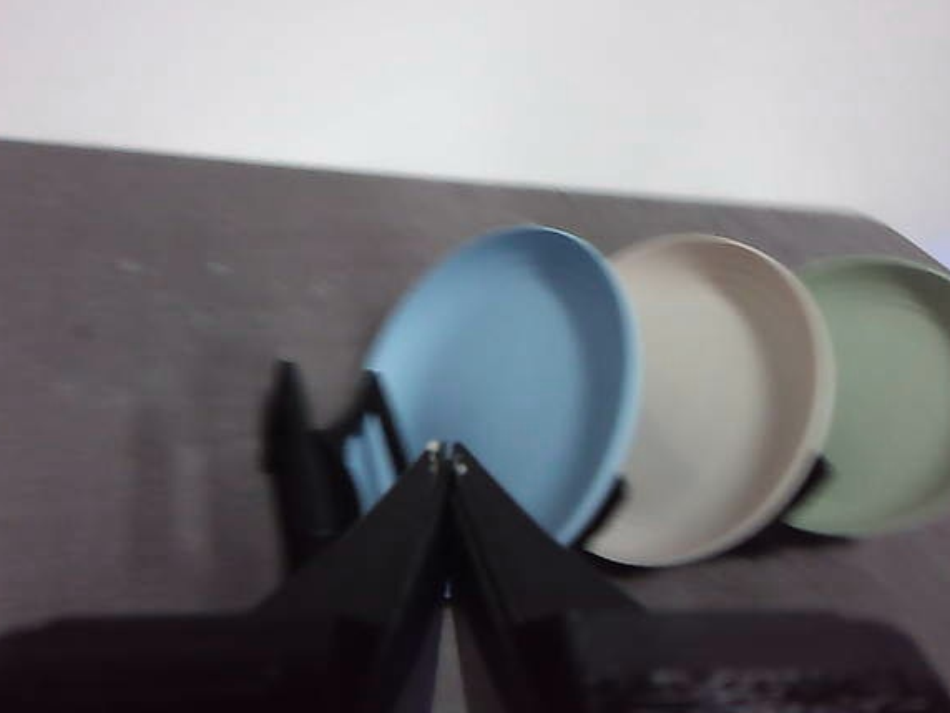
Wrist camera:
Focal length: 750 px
Distance from the claw tips to the blue plate @ (509, 356) is estimated at 297mm.
The lateral move that lines the hand up with the white plate @ (738, 389) is 168mm to the right.
Looking down the gripper's axis, the fingertips are behind the white plate @ (738, 389) by 277mm.
